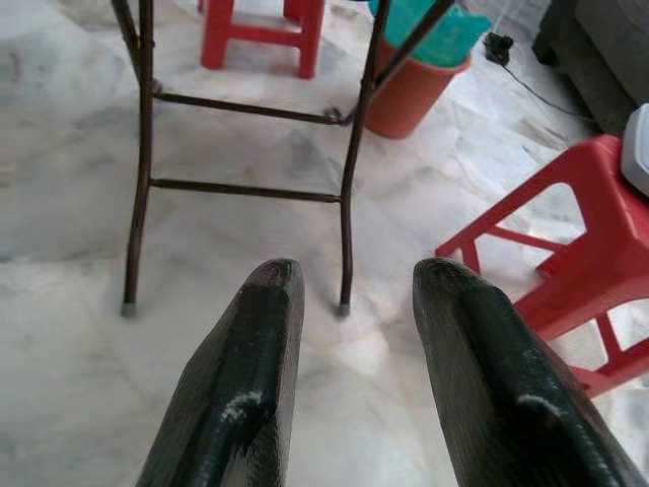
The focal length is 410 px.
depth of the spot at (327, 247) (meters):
0.926
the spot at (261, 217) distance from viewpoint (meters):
0.918
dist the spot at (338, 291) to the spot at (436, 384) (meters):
0.800
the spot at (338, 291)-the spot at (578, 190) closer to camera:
spot at (578, 190)
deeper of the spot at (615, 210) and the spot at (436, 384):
spot at (615, 210)
